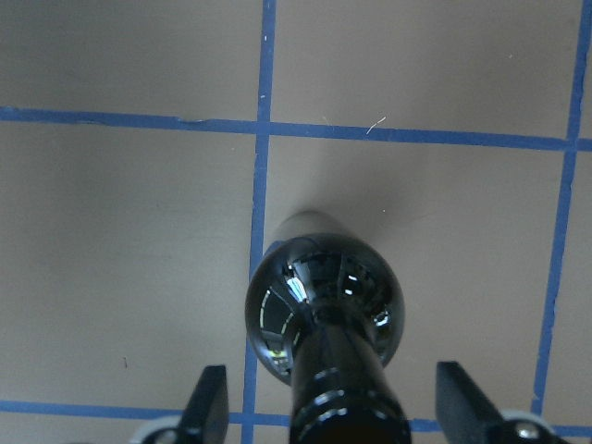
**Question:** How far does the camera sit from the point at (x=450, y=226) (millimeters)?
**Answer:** The range from the camera to the point at (x=450, y=226) is 340 millimeters.

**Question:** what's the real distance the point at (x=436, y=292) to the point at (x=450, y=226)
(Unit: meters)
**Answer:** The 3D distance between the point at (x=436, y=292) and the point at (x=450, y=226) comes to 0.055 meters.

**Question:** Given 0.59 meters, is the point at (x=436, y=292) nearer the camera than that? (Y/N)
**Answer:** Y

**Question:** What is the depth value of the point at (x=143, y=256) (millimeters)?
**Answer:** Relative to the camera, the point at (x=143, y=256) sits at a depth of 340 millimeters.

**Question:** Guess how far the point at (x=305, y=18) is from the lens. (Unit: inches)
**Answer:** Along the camera's viewing axis, the point at (x=305, y=18) is 12.6 inches out.

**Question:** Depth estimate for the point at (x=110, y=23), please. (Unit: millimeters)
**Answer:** The estimated depth of the point at (x=110, y=23) from the camera is 320 millimeters.

